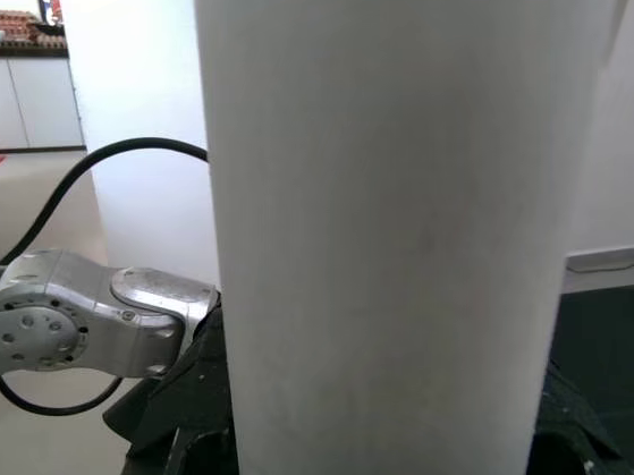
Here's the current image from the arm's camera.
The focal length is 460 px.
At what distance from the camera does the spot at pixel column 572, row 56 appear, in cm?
About 4.8 cm

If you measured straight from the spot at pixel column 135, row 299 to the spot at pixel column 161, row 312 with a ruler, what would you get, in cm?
About 1.5 cm

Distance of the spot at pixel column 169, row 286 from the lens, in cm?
About 26.2 cm

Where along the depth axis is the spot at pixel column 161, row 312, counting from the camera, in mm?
About 251 mm

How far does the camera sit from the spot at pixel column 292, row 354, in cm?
About 5.6 cm

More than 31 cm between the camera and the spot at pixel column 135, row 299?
No

